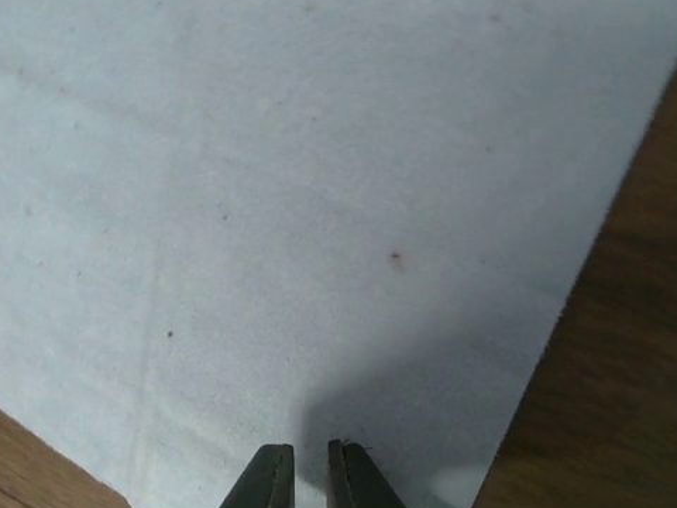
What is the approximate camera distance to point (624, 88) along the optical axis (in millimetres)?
68

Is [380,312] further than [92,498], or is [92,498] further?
[92,498]

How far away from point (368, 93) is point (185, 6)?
36 mm

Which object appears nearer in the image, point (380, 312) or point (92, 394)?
point (380, 312)

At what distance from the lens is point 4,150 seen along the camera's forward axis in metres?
0.12

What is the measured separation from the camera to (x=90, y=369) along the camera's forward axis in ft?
0.40

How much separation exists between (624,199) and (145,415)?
0.10 metres

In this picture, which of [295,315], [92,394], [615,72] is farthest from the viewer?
[92,394]

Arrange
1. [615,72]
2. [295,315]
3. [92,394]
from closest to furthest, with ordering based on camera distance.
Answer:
[615,72]
[295,315]
[92,394]

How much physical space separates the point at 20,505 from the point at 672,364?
16.2 centimetres

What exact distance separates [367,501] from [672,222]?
0.168 feet

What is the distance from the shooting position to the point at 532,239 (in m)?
0.07

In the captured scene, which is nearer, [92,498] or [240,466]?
[240,466]

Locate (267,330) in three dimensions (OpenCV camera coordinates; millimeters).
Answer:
(-13, 14, 97)

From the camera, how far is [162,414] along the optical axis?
0.11 meters

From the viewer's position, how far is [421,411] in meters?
0.09

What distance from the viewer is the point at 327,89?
0.08 meters

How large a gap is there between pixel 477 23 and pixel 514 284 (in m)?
0.04

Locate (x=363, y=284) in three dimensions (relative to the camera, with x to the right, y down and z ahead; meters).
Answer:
(0.004, 0.005, 0.087)

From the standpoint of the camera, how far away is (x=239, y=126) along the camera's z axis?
0.09 meters

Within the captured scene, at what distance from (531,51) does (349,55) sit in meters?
0.03

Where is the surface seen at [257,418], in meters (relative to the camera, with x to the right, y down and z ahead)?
(-0.015, 0.031, 0.102)

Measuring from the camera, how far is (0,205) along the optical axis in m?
0.12
